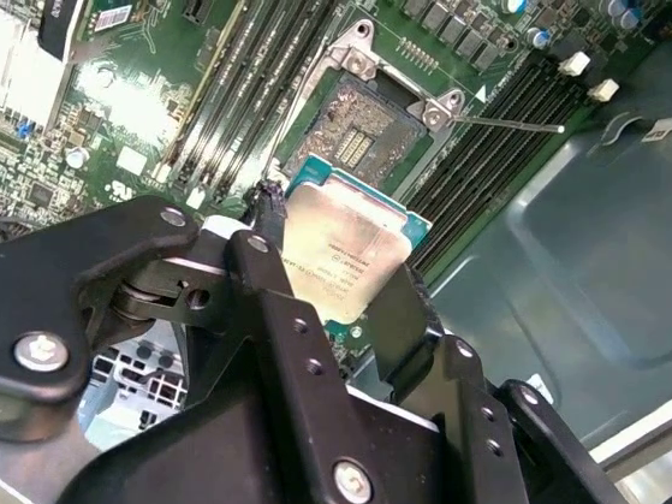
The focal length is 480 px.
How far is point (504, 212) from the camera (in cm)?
26.6
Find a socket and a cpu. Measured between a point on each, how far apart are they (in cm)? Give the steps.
Socket: pixel (363, 126), depth ≈ 24.0 cm
Cpu: pixel (339, 241), depth ≈ 15.1 cm
Gap across the image ≈ 6.9 cm
Depth gap = 24.0 - 15.1 = 8.9 cm
Straight-line distance = sqrt(gap across the image^2 + depth gap^2) = sqrt(6.9^2 + 8.9^2) = 11.3 cm
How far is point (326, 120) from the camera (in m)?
0.24
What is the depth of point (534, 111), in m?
0.23
